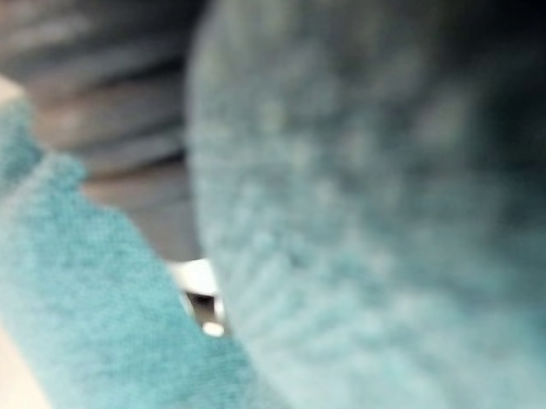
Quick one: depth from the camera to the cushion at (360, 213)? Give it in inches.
1.8 inches
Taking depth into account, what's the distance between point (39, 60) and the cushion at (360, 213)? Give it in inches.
2.8 inches
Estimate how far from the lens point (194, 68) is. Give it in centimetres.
7.1 centimetres
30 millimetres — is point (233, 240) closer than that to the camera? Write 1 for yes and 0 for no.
0
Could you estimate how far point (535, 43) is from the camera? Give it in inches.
1.3 inches
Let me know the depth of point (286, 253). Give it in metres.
0.078 metres
